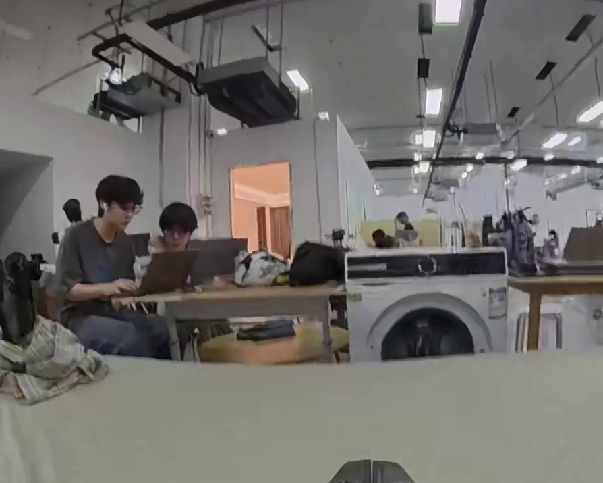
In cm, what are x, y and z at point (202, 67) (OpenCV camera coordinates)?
(-166.8, -281.3, 579.3)

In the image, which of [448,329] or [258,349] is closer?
[448,329]

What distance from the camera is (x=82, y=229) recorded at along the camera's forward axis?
1.753m

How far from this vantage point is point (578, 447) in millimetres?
388

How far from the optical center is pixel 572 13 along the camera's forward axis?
16.608ft

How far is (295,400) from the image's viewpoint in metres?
0.741

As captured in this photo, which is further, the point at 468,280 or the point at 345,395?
the point at 468,280

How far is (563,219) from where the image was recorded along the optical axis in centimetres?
643.9

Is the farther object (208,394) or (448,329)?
(448,329)

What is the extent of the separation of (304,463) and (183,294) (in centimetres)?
112.0

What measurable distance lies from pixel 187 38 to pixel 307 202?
11.368 feet

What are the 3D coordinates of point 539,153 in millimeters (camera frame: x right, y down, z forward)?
(5110, -2131, 7251)

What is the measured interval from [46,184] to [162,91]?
225.7 cm

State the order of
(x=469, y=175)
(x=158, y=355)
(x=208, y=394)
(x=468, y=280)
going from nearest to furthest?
(x=208, y=394), (x=468, y=280), (x=158, y=355), (x=469, y=175)

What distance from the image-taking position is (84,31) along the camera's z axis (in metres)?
4.781

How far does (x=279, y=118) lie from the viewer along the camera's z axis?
6.402 metres

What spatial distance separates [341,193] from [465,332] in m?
5.390

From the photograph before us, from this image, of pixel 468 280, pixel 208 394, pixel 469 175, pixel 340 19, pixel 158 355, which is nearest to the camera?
pixel 208 394

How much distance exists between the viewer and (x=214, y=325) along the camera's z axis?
2.097m

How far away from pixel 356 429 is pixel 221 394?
13.68 inches

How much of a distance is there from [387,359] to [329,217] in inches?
200.86

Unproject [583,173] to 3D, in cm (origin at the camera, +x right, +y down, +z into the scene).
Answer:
(569.4, -161.4, 640.5)

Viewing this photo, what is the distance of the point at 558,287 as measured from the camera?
3.666 ft
